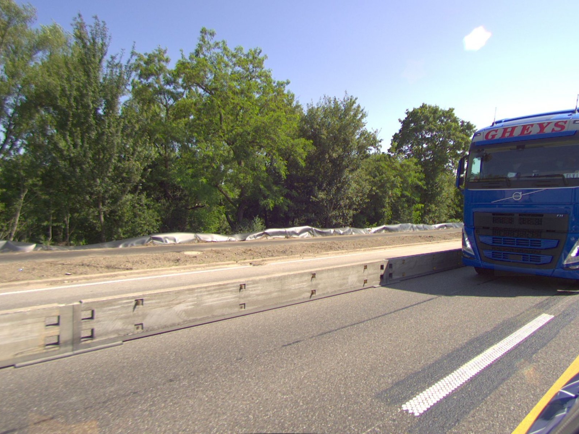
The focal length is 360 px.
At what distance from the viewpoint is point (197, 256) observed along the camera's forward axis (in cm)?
1046

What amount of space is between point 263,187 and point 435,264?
1435 centimetres

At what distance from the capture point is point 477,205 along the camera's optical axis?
330 inches

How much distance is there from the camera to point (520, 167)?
9.09 meters

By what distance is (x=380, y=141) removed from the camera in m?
24.4

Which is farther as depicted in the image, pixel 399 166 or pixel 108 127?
pixel 399 166

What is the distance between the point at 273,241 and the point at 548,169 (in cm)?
946

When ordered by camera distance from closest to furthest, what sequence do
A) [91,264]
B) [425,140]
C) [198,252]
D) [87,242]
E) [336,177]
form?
[91,264], [198,252], [87,242], [336,177], [425,140]

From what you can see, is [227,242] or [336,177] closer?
[227,242]

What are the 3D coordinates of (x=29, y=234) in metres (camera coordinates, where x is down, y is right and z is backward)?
(0.64, -10.17, -13.83)

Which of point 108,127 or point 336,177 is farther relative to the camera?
point 336,177

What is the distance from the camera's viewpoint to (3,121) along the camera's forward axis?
30.4 meters

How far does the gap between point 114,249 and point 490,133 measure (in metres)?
11.0

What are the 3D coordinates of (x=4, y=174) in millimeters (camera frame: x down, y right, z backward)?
(-1472, -10253, -12693)

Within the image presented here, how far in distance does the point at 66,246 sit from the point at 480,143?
43.6 ft

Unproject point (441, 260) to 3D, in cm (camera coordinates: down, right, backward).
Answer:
(108, 398, -949)

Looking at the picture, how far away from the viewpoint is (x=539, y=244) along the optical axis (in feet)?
24.5

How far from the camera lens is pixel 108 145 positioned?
44.6ft

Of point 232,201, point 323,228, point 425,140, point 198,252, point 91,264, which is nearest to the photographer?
point 91,264

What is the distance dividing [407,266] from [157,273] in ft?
19.4

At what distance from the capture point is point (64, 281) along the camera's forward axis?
755 centimetres

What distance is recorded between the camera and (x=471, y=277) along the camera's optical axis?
842 centimetres

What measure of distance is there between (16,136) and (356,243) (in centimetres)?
3543
